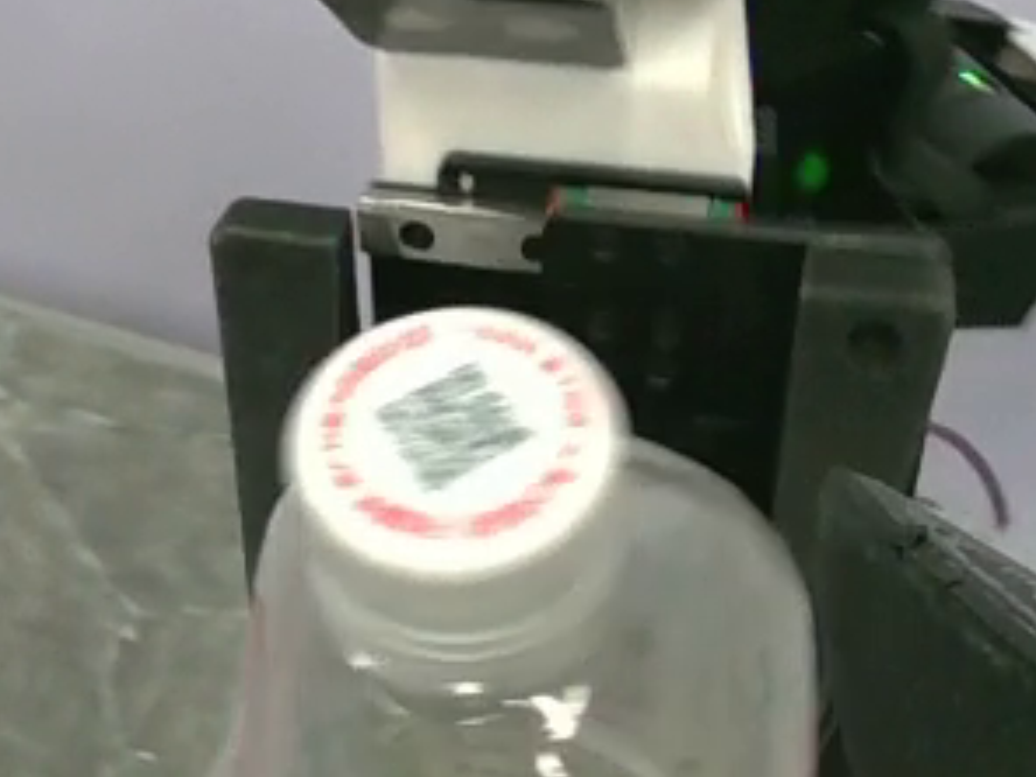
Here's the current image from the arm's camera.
| the whitish round cap - width | 1.1 in. |
| depth of the whitish round cap | 5.2 in. |
